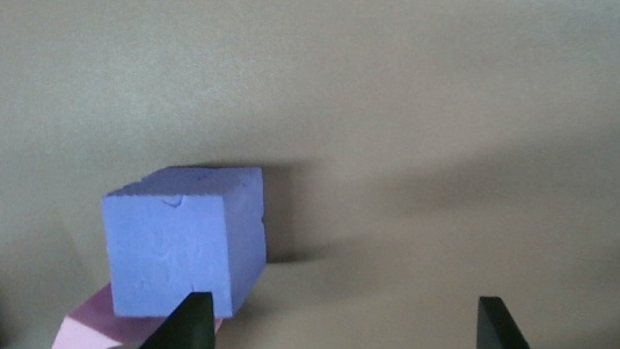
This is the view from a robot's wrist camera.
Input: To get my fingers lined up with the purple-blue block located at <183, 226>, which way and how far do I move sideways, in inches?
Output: Left: 3.0 inches
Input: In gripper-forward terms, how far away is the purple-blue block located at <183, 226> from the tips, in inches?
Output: About 1.7 inches
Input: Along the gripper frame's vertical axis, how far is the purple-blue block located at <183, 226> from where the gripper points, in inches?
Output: Up: 0.9 inches
